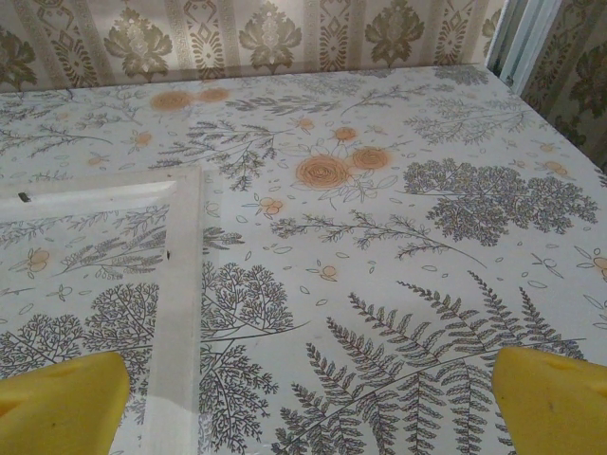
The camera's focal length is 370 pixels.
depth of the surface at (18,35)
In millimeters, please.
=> 372 mm
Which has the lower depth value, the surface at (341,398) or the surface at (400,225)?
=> the surface at (341,398)
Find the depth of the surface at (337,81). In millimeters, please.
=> 385 mm
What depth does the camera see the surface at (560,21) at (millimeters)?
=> 389 mm
